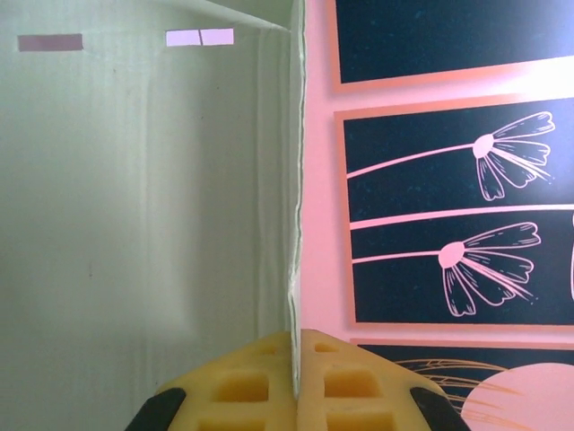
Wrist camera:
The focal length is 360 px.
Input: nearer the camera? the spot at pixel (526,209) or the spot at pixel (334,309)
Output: spot at pixel (526,209)
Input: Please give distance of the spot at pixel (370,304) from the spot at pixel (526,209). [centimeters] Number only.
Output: 24.3
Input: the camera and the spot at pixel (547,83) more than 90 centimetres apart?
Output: nope
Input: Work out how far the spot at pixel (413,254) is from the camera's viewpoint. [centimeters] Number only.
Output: 49.4
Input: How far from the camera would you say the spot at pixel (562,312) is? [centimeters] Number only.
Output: 48.8
